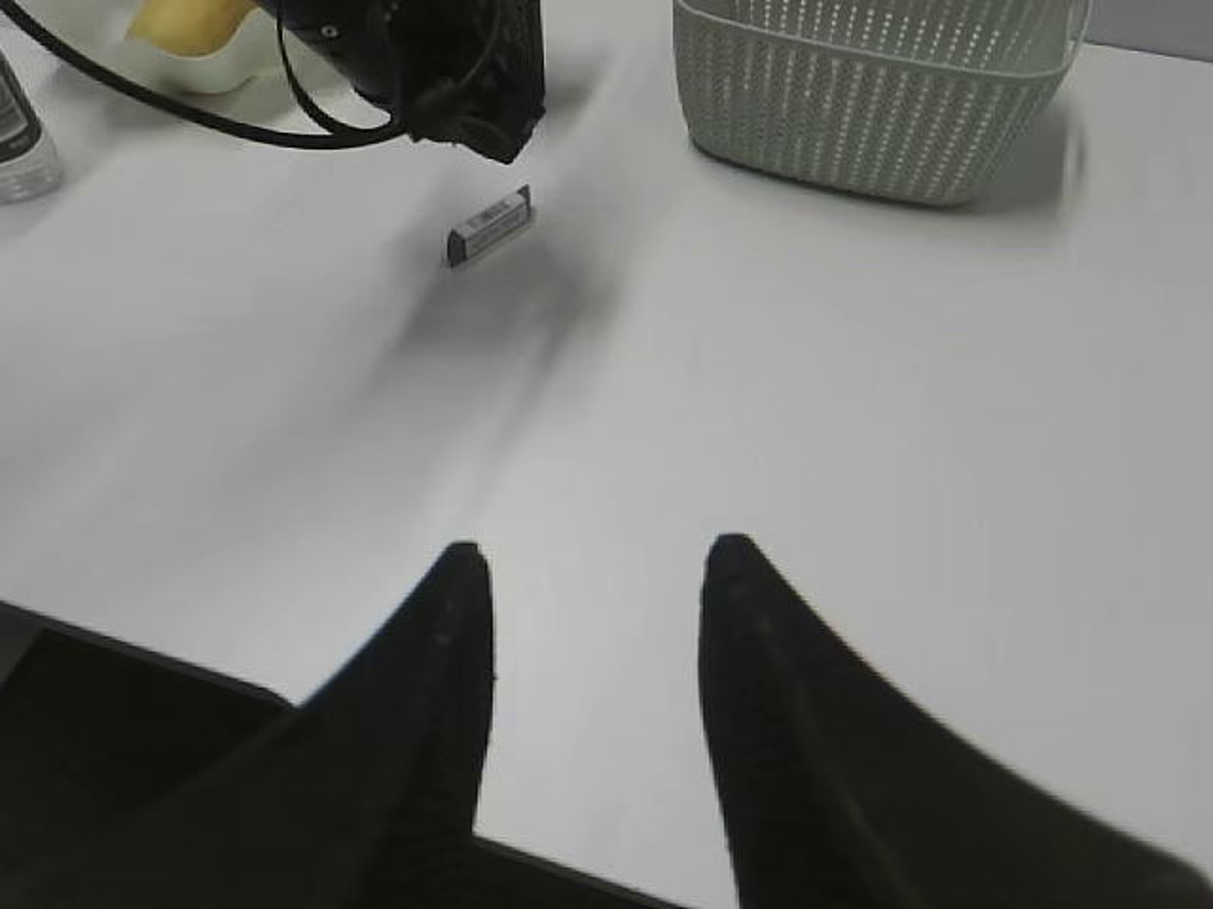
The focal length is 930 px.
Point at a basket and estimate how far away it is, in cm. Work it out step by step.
Pixel: (895, 99)
Opposite edges: (683, 103), (1047, 103)
Size in the image = 1047 - 683 = 364 px
Real size ≈ 18.0 cm
Depth = focal length · real size / size in the image = 930 · 18.0 / 364 = 46.0 cm
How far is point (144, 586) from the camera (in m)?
0.37
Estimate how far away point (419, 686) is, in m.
0.08
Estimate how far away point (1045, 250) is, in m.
0.48
